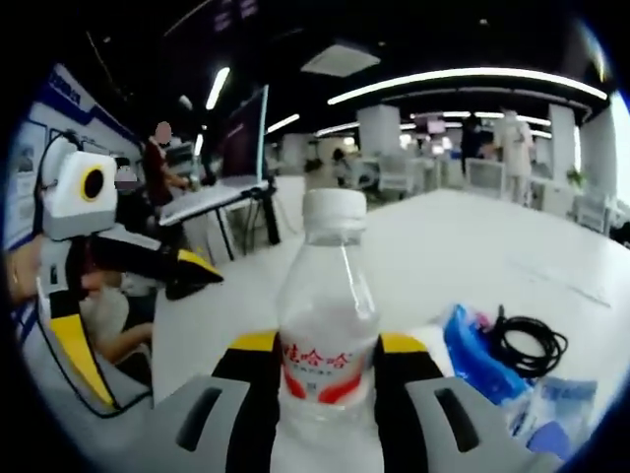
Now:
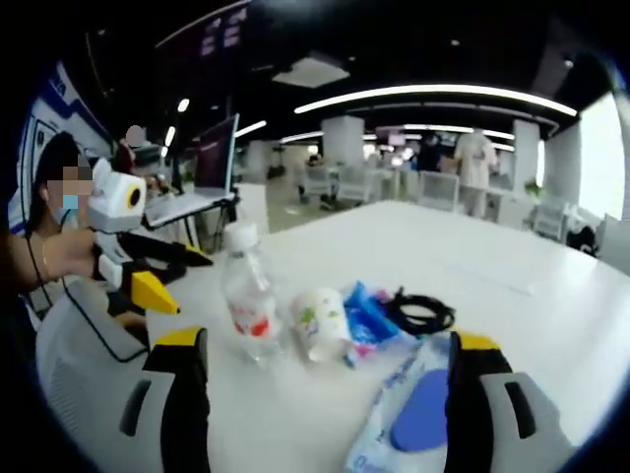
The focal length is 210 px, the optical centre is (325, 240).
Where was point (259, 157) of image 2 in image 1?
[295, 150]
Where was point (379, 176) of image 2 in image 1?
[420, 165]
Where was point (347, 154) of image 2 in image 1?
[385, 144]
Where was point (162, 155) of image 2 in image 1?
[195, 153]
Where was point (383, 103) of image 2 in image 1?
[417, 90]
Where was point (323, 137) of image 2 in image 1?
[359, 128]
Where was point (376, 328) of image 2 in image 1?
[486, 378]
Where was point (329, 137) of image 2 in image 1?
[365, 128]
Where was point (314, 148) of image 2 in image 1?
[350, 139]
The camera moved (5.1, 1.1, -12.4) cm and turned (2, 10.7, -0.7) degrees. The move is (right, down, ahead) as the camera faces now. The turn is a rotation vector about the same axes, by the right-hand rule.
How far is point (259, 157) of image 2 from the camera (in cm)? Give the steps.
In image 1: (295, 150)
Lens distortion: too large to triangulate
Depth ≈ 523.2 cm
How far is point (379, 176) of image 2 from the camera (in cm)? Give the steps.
In image 1: (420, 165)
Lens distortion: too large to triangulate
Depth ≈ 354.7 cm
